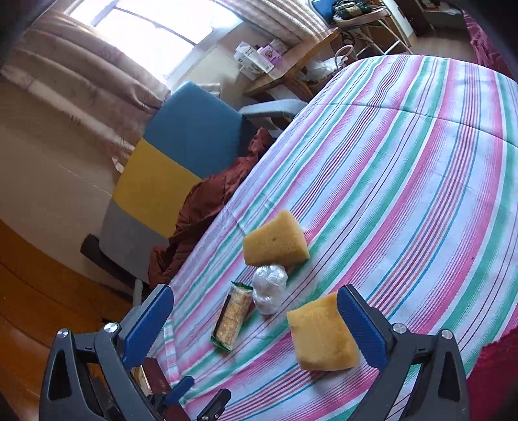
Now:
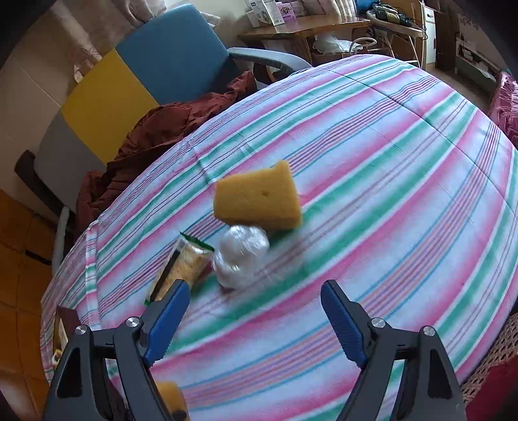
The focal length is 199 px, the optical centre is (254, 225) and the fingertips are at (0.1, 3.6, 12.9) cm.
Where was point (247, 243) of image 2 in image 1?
[269, 278]
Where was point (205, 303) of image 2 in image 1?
[253, 330]
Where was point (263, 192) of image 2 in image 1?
[273, 238]
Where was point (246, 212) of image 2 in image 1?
[265, 256]
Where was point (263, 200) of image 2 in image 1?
[274, 244]
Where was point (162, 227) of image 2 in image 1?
[219, 281]
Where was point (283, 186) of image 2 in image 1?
[285, 230]
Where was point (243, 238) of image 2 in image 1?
[265, 274]
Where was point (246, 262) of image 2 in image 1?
[272, 292]
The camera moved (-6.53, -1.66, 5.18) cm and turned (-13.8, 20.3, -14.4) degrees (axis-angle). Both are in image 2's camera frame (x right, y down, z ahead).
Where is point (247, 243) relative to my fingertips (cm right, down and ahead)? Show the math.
Match in image 1: (269, 278)
Lens distortion: small
Corrected for the turn = (269, 278) rotated by (13.8, -20.3, 14.4) degrees = (190, 223)
Shift in x = 190 - 247 = -57 px
Pixels from centre = 190 - 254 = -64 px
Depth = (focal length * move right - pixels from centre * move ahead) / shift = (199 * (-6.53) - (-64) * 5.18) / (-57) = (-1299.47 - (-331.52)) / (-57) = -967.95 / (-57) = 17.0 cm
Right of the camera = (x - centre x) * depth / focal length = (247 - 254) * 17.0 / 199 = -0.6 cm
Down from the camera = (y - centre y) * depth / focal length = (243 - 225) * 17.0 / 199 = 1.5 cm
Offset = (right, down, depth) - fingertips = (-0.6, 1.5, 17.0) - (0.1, 3.6, 12.9) = (-0.7, -2.1, 4.1) cm
Between the fingers? no
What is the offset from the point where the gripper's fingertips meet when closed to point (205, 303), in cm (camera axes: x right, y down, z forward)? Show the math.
Match in image 1: (253, 330)
Lens distortion: noticeable, but triangulation still works here
Corrected for the turn = (253, 330) rotated by (13.8, -20.3, 14.4) degrees = (162, 269)
Shift in x = 162 - 205 = -43 px
Pixels from centre = 162 - 254 = -92 px
Depth = (focal length * move right - pixels from centre * move ahead) / shift = (199 * (-6.53) - (-92) * 5.18) / (-43) = (-1299.47 - (-476.56)) / (-43) = -822.91 / (-43) = 19.1 cm
Right of the camera ≈ -5.1 cm
Down from the camera ≈ 8.0 cm
Offset = (right, down, depth) - fingertips = (-5.1, 8.0, 19.1) - (0.1, 3.6, 12.9) = (-5.2, 4.4, 6.2) cm
Between the fingers? no
